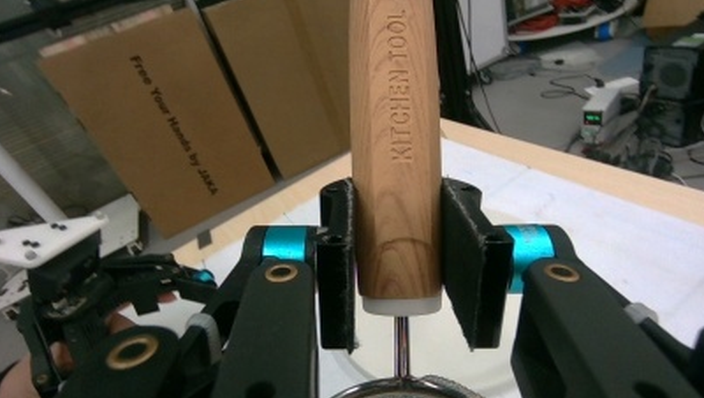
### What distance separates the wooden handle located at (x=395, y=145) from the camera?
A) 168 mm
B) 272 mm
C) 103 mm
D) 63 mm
C

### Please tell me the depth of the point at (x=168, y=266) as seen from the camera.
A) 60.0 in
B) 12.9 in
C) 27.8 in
B

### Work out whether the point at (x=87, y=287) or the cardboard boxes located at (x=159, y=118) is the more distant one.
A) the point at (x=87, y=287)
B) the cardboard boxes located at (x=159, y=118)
B

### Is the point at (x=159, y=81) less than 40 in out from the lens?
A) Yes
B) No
B

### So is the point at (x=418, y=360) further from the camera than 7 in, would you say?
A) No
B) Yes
B

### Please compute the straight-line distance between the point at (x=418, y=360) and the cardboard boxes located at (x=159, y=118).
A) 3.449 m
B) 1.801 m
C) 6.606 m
B

